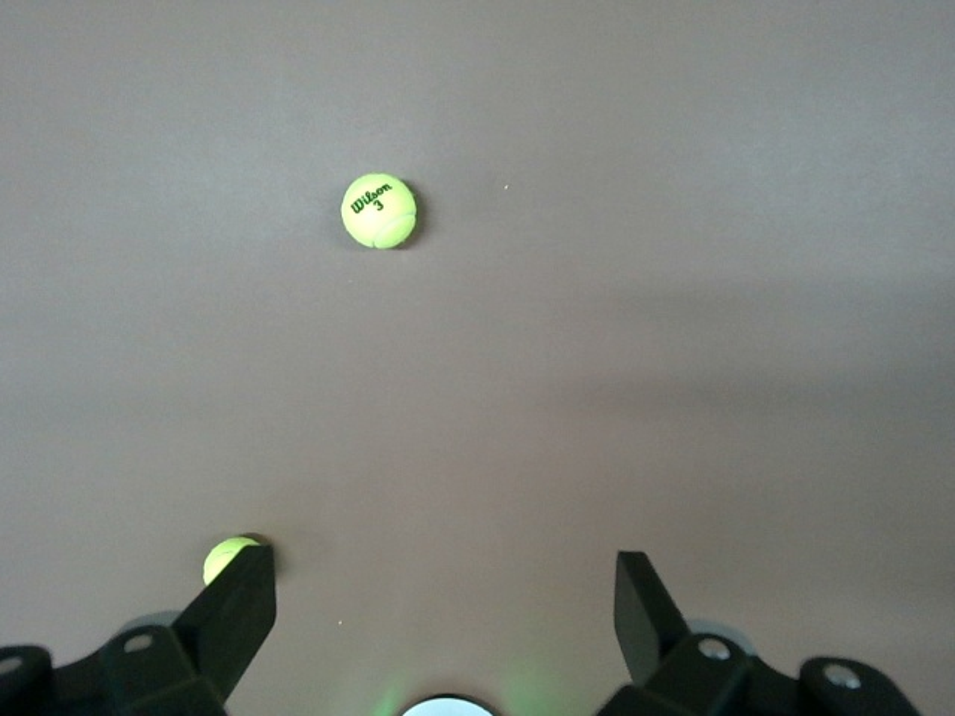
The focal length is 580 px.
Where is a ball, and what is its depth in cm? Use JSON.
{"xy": [379, 212], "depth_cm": 51.0}
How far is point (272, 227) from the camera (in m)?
0.578
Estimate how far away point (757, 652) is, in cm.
66.7
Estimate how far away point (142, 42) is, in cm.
54.3
